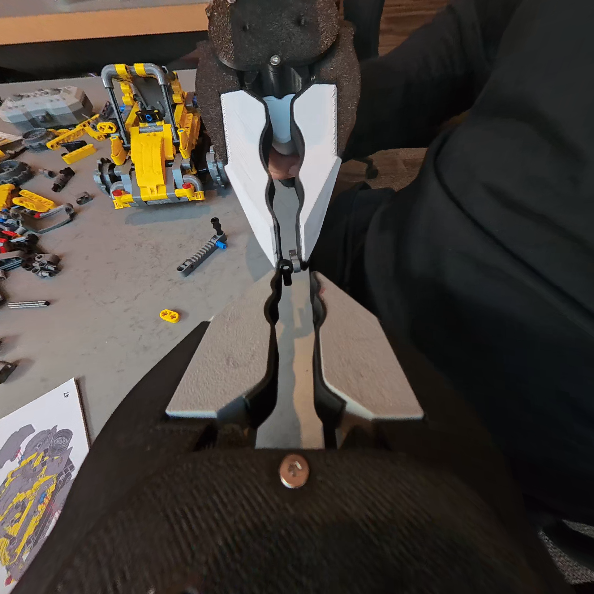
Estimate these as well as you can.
the point at x=397, y=209 distance from lens	0.240 m
depth gap the point at x=162, y=130 vs the point at x=551, y=80	0.108 m
the point at x=51, y=256 → the point at x=459, y=173 length	0.345 m
